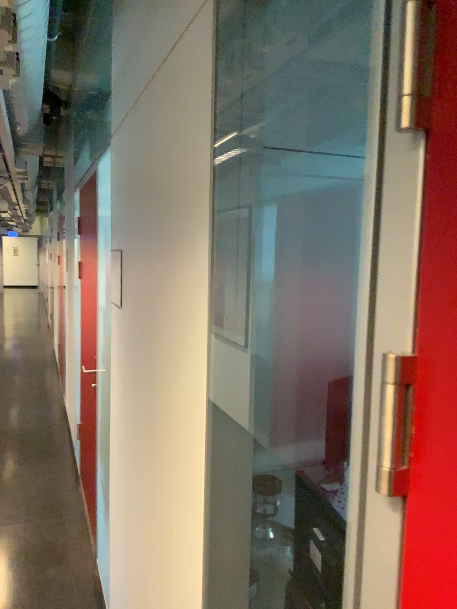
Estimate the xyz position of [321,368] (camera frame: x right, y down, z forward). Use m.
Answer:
(0.42, 0.32, 2.28)

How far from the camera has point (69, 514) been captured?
3.23 metres

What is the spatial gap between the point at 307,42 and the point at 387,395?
46.8 inches

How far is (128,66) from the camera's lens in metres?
1.75

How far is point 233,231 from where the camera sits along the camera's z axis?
35.5 inches

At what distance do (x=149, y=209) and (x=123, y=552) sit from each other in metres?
1.39

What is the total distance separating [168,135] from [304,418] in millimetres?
1523

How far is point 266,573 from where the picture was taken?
1020 millimetres

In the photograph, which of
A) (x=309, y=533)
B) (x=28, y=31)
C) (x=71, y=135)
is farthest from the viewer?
(x=71, y=135)

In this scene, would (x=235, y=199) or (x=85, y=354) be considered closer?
(x=235, y=199)

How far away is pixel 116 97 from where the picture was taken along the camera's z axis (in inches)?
77.0

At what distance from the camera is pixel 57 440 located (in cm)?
439

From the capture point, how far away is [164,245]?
48.3 inches

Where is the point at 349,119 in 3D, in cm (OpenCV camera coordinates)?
(51, -74, 210)

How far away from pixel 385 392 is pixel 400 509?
0.34 ft

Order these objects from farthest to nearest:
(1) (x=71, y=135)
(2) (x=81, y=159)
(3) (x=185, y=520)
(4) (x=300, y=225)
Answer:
(1) (x=71, y=135), (2) (x=81, y=159), (3) (x=185, y=520), (4) (x=300, y=225)

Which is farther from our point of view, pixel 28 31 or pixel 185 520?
pixel 28 31

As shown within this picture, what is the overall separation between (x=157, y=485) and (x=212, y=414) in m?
0.51

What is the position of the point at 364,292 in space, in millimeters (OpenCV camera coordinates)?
(123, -5, 454)

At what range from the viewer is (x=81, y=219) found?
9.48ft

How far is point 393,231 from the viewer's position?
1.46 feet

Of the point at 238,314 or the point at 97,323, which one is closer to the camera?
the point at 238,314

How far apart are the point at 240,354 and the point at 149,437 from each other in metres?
0.61
